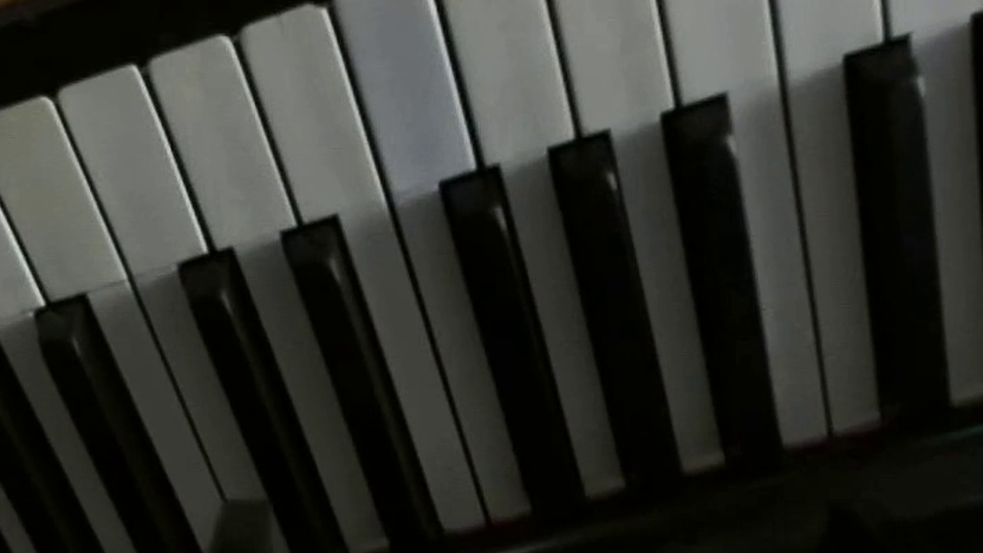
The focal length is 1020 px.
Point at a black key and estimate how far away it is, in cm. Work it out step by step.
Location: (513, 340)
Edges: (468, 173), (557, 515)
Size in pixels = sqrt((557 - 468)^2 + (515 - 173)^2) = 353 px
True size: about 9.6 cm
Depth = focal length * true size / size in pixels = 1020 * 9.6 / 353 = 27.7 cm
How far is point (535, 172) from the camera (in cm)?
24.3
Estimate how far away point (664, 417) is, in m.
0.26
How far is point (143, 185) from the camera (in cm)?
24.9
